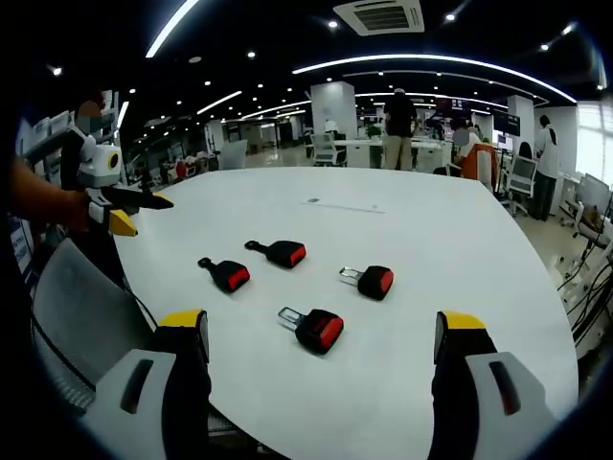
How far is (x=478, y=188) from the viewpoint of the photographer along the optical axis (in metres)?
0.83

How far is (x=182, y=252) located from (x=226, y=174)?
1.22 meters

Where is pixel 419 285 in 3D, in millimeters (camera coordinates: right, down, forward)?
(186, 102, 309)

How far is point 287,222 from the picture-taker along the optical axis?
1.926ft

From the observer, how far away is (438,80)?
11.817 ft

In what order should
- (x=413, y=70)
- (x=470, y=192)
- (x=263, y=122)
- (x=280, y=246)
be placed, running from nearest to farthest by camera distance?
(x=280, y=246) → (x=470, y=192) → (x=413, y=70) → (x=263, y=122)

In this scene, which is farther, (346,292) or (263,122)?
(263,122)

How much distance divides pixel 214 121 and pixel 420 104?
21.863 ft

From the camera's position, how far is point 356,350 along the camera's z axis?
0.22m

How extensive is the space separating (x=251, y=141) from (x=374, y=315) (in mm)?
6968

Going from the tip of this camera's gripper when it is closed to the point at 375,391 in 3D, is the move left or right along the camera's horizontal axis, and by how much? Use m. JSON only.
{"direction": "right", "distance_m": 0.067}

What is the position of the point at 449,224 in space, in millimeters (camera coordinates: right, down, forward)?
(400, -6, 495)

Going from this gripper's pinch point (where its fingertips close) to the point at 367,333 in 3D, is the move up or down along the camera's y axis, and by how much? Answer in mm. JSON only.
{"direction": "down", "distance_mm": 83}

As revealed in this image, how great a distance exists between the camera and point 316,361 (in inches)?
8.24

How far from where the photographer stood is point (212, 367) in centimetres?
19.4

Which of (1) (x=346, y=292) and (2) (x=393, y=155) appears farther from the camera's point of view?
(2) (x=393, y=155)

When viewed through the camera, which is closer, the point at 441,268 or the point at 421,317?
the point at 421,317

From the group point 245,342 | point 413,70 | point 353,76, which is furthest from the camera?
point 353,76

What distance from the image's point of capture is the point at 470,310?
0.755 ft

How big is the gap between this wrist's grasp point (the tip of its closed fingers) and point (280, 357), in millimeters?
145

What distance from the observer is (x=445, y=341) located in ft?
0.21

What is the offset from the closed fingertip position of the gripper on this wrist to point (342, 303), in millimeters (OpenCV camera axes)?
(43, 57, 173)

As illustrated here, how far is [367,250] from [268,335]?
27.1cm

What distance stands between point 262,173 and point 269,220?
2.741 feet

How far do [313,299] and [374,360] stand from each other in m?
0.14

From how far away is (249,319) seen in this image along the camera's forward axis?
0.28 m

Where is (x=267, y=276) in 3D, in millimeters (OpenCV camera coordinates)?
(-85, 95, 372)
